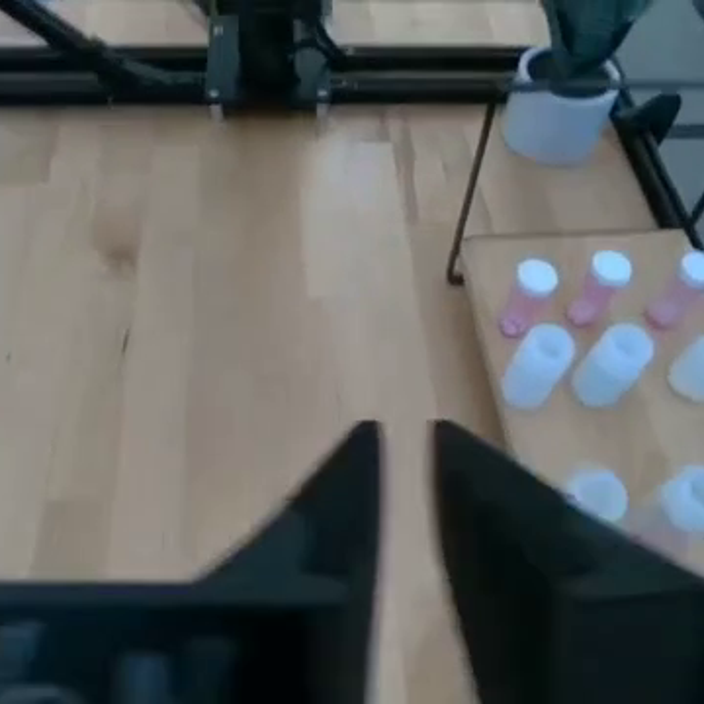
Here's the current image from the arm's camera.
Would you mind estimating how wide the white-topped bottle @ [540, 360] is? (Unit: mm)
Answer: 32
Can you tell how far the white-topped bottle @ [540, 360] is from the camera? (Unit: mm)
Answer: 394
